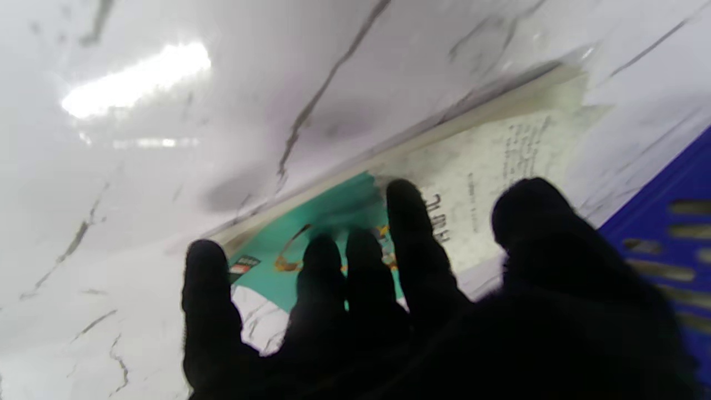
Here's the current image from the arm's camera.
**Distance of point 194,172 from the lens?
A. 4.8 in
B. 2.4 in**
A

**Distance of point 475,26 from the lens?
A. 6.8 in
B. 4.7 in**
B

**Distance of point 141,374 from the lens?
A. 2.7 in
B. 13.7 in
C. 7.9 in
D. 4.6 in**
C

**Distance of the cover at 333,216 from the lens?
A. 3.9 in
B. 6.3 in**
B

